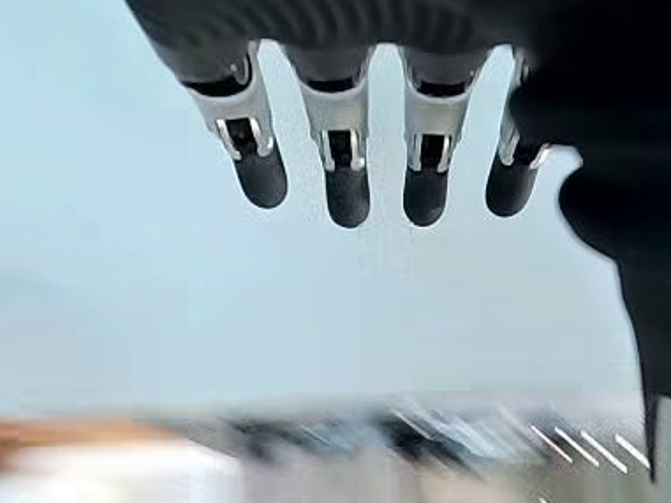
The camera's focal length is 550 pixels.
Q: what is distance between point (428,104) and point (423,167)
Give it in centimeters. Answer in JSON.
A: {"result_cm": 4.6}
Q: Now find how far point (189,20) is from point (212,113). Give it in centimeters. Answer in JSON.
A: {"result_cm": 5.2}
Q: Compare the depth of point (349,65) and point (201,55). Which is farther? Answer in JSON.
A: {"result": "point (349,65)"}
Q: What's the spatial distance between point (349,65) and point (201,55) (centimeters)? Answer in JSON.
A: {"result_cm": 5.8}
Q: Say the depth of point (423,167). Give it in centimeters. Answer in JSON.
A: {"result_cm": 19.9}
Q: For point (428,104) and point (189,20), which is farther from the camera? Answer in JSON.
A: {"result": "point (428,104)"}
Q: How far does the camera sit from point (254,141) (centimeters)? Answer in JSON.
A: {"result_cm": 19.0}
